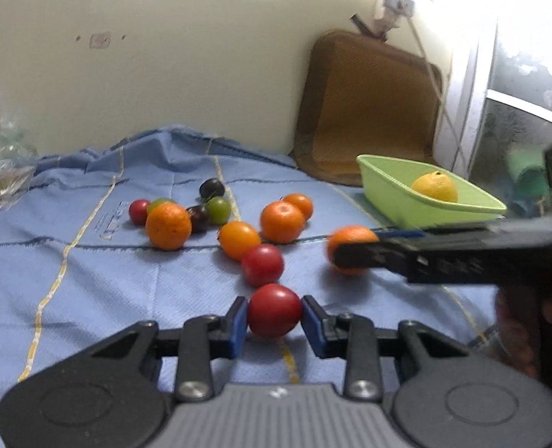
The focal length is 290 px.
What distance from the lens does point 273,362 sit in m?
0.15

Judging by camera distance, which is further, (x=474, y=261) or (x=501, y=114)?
(x=501, y=114)

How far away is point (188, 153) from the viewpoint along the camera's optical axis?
446 millimetres

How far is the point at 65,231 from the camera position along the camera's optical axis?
0.751 feet

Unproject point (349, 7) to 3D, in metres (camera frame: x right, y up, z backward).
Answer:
(0.139, 0.417, -0.425)

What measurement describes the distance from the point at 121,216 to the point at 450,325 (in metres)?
0.32

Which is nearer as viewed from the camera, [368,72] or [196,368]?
[196,368]

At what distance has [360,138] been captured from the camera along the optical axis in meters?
0.55

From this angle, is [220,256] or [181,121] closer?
[220,256]

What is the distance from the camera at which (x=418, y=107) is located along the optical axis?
1.863 ft

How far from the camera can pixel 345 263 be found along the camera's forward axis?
183 millimetres

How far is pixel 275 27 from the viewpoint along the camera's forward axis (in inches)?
16.21

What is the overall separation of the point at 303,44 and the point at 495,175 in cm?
54.8

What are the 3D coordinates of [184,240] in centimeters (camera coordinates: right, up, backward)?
(-7.5, -1.3, -22.8)

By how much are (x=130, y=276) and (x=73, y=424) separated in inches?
6.58

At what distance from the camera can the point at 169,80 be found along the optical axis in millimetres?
402

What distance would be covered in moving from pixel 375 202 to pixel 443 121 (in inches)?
18.77

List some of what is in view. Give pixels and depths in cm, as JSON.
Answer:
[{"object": "blue cloth", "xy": [78, 280], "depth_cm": 17.5}, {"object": "red tomato", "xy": [275, 310], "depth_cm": 13.8}]
